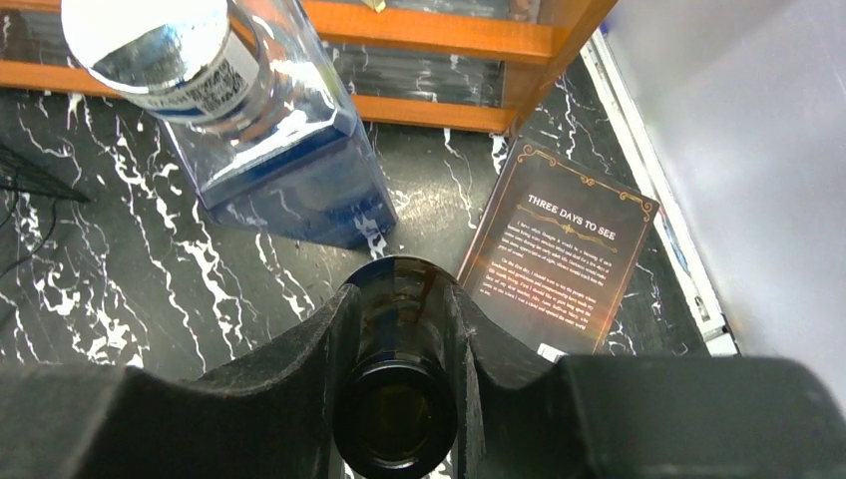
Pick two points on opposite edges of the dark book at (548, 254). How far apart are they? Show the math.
Real span ≈ 14.4 cm
Opposite edges: (480, 223), (624, 289)
Span in pixels = √((624 − 480)² + (289 − 223)²) = 158 px
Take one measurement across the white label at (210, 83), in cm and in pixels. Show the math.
Real span ≈ 2.5 cm
Opposite edges: (154, 115), (254, 59)
Span in pixels = √((254 − 154)² + (115 − 59)²) = 115 px
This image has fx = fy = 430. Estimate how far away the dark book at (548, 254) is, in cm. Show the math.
Depth = focal length × real span / span in pixels = 430 × 14.4 / 158 = 39.2 cm
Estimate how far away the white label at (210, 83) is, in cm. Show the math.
Depth = focal length × real span / span in pixels = 430 × 2.5 / 115 = 9.3 cm
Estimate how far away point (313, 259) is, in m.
0.392
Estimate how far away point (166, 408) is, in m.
0.040
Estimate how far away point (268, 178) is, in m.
0.124
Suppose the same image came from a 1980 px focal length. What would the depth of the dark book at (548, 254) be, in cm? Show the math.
Depth = focal length × real span / span in pixels = 1980 × 14.4 / 158 = 180.5 cm
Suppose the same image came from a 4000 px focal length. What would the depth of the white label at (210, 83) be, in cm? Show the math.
Depth = focal length × real span / span in pixels = 4000 × 2.5 / 115 = 87.0 cm
